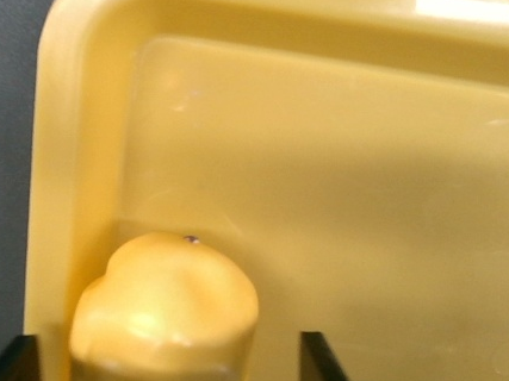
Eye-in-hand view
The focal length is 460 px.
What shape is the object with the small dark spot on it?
It is rounded and lumpy, with a bulge on one side.
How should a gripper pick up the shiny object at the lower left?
Close the fingers gently around its sides so it doesn't slip or get squashed.
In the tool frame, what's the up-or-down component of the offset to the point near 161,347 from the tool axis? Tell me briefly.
Offset is 0.019 m up.
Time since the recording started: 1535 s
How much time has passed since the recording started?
1535 seconds have passed since the recording started.
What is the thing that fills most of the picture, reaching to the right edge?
It is a yellow tray with a raised rim.
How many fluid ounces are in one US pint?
There are 16 US fluid ounces in one US pint.
